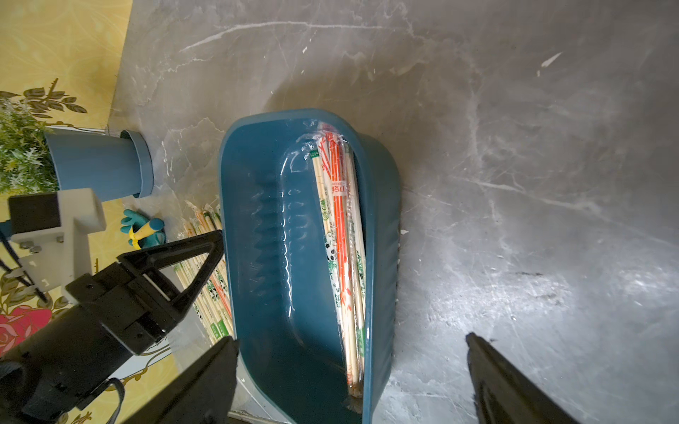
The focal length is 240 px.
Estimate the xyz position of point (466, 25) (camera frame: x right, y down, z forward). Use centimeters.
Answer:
(7.7, -10.9, 14.9)

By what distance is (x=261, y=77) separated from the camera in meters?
0.261

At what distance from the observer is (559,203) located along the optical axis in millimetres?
137

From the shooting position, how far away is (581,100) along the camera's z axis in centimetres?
12.5

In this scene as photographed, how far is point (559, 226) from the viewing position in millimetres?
138

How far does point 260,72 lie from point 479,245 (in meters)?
0.265

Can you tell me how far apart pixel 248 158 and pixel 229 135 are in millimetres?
30

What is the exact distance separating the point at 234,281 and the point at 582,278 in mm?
266

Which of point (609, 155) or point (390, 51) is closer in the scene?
point (609, 155)

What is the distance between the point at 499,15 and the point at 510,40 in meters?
0.016

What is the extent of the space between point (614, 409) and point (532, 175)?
0.135 meters

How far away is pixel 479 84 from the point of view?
0.150 metres

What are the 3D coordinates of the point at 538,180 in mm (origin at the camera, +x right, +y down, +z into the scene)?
(115, -18, 141)

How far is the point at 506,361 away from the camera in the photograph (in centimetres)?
7.3

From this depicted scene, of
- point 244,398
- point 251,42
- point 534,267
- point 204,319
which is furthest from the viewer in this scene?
point 204,319

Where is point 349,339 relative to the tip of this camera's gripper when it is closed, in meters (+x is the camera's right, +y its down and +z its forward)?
(0.005, 0.051, 0.110)

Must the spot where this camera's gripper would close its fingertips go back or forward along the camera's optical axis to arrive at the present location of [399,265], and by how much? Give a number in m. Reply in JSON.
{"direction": "forward", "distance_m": 0.106}

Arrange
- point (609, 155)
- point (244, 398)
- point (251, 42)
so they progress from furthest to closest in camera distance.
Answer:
point (244, 398) → point (251, 42) → point (609, 155)

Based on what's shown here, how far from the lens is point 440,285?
0.184 m

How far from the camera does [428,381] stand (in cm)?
20.4

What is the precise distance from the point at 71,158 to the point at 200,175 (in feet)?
0.755

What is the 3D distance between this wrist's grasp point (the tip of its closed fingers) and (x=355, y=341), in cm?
12.2

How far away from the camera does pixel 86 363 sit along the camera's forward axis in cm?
16.5

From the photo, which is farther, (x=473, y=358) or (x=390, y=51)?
(x=390, y=51)

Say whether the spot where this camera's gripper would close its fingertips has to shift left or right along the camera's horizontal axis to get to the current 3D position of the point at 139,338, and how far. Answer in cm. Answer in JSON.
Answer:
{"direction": "left", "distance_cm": 15.2}

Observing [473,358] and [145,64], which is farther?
[145,64]

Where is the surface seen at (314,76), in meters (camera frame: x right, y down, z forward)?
(-0.026, -0.118, 0.221)
